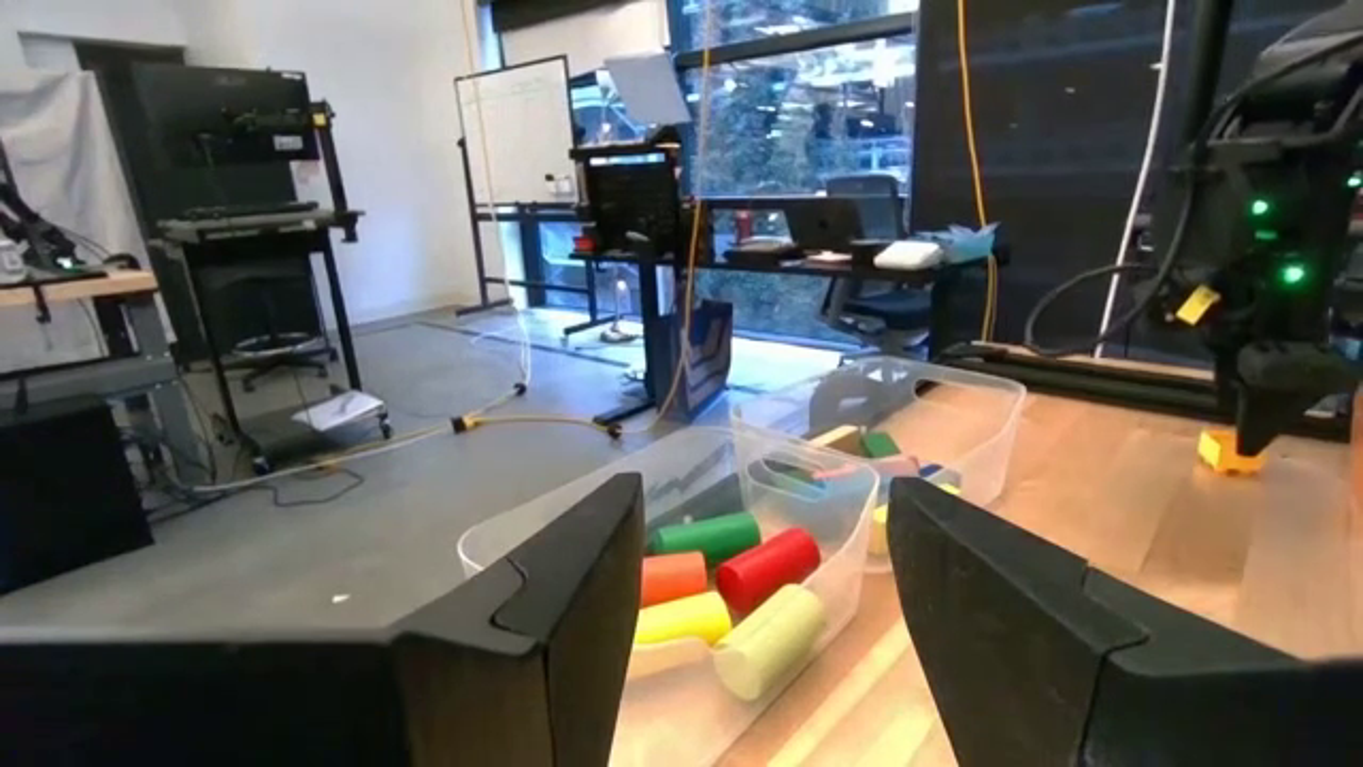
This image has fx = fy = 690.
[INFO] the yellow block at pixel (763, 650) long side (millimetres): 65
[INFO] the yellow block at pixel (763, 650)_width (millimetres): 34
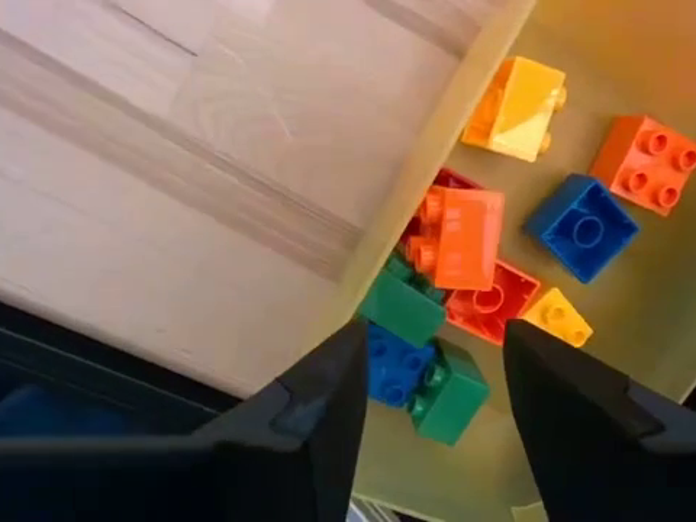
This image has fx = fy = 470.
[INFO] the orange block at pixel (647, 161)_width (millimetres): 35
